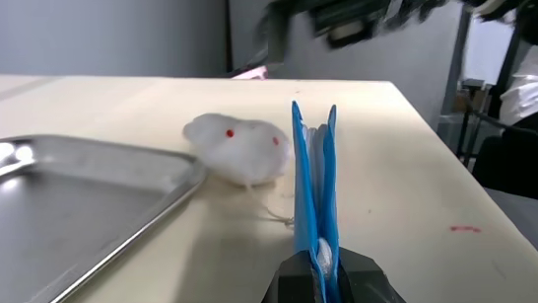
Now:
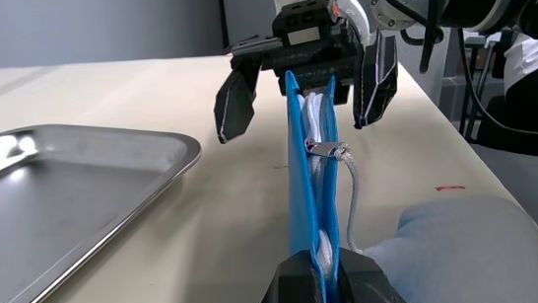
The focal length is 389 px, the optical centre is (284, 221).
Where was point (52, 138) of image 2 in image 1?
[51, 149]
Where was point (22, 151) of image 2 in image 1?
[18, 160]
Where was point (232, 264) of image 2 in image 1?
[240, 296]
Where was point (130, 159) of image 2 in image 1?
[132, 176]
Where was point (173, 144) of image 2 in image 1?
[179, 164]
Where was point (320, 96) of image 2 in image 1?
moved
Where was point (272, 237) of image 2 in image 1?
hidden
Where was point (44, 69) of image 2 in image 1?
[47, 79]
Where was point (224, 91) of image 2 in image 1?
moved
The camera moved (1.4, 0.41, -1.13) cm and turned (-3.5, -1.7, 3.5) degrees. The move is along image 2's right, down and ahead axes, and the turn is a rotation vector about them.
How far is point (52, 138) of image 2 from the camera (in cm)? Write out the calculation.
Same point in image 1: (51, 149)
Lens distortion: small
Without the rotation = (51, 149) rotated by (3.5, 1.7, -3.5) degrees = (59, 140)
Shift in x = 59 - 52 = 7 px, too small to triangulate
Depth: about 35.7 cm
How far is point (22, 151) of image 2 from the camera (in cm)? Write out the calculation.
Same point in image 1: (18, 160)
Lens distortion: small
Without the rotation = (18, 160) rotated by (3.5, 1.7, -3.5) degrees = (28, 153)
Shift in x = 28 - 22 = 6 px, too small to triangulate
Depth: about 35.3 cm
